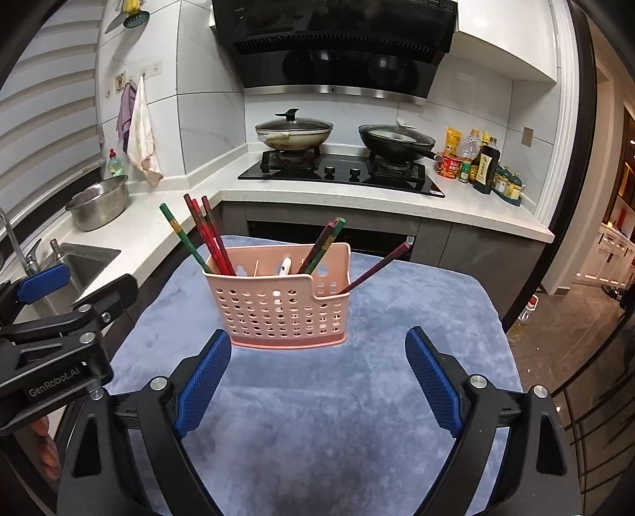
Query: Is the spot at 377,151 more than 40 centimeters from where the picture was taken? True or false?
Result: True
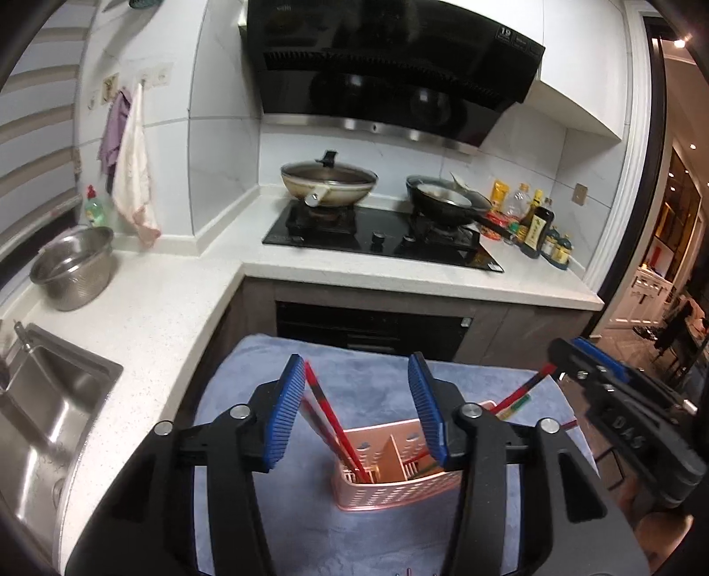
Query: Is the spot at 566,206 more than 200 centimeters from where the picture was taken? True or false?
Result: False
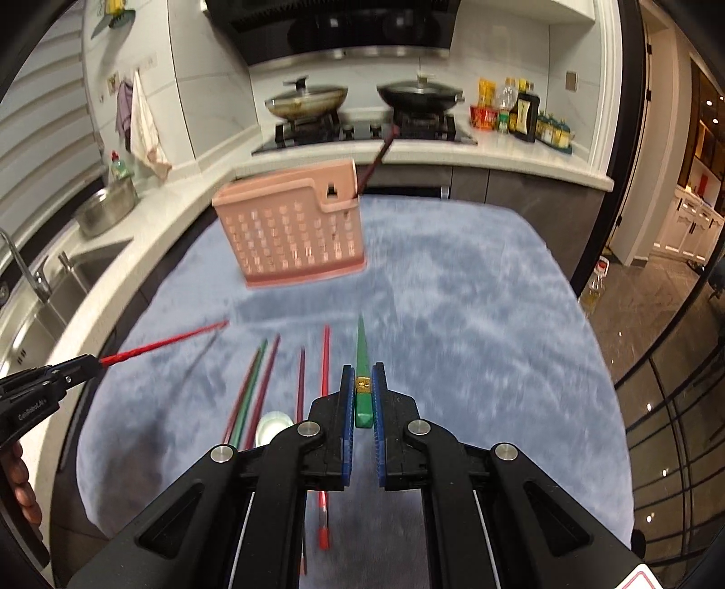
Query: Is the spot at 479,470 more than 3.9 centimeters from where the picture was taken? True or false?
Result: True
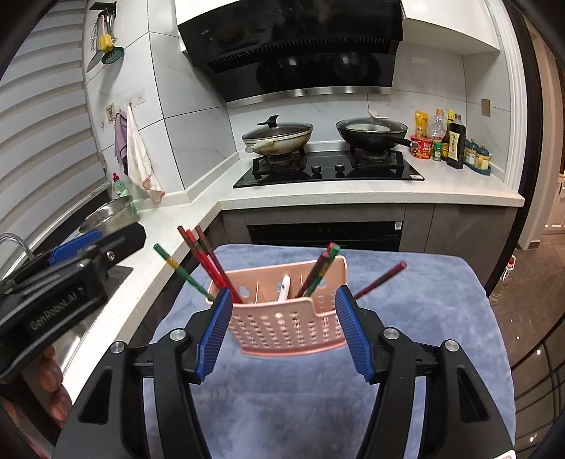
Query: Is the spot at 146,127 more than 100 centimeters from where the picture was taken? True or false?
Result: False
